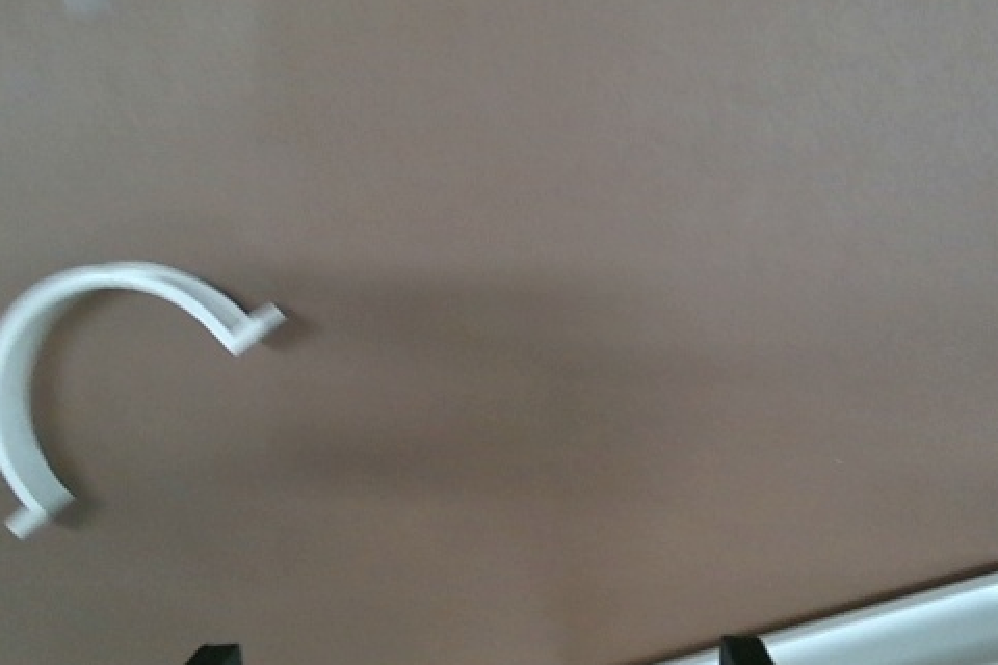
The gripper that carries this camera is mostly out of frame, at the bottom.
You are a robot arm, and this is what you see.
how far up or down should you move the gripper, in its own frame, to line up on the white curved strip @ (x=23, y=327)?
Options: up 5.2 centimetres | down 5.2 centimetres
up 5.2 centimetres
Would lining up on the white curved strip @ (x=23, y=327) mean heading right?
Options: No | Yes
No
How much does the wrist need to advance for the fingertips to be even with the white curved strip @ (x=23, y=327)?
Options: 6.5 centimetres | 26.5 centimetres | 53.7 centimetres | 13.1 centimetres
26.5 centimetres
